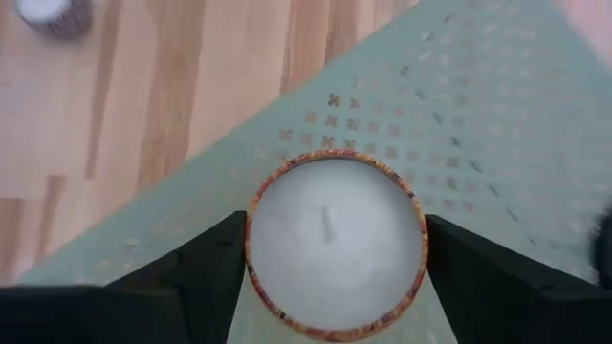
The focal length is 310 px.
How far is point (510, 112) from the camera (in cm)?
15.9
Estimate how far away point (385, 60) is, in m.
0.162
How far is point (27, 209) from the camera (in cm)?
30.4
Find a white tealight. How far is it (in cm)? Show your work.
Position in the image: (337, 240)
Edges: (251, 244), (421, 244)
Size in pixels = 421 - 251 = 170 px
True size ≈ 5.2 cm
Depth = focal length × true size / size in pixels = 310 × 5.2 / 170 = 9.5 cm
